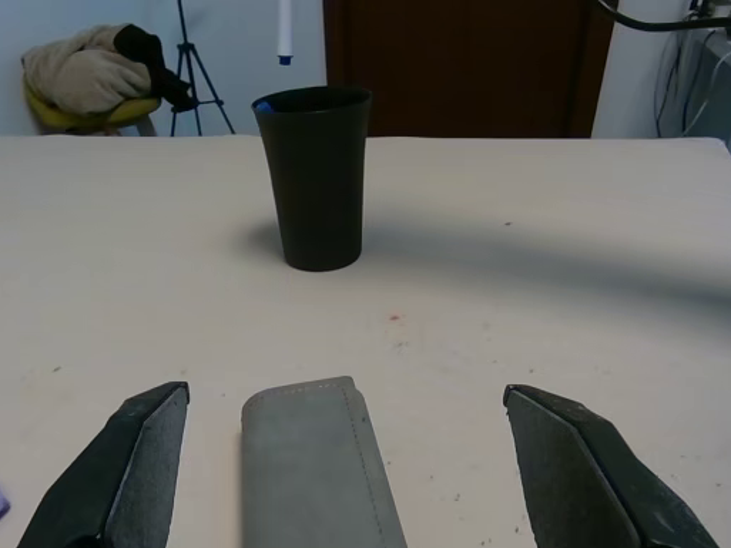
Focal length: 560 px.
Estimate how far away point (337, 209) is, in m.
0.384
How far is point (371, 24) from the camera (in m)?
1.891
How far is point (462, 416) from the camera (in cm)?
27.2
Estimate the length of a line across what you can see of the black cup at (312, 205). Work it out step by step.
Physical size ≈ 13.0 cm
Opposite edges: (312, 88), (312, 269)
Apparent size = 269 − 88 = 181 px
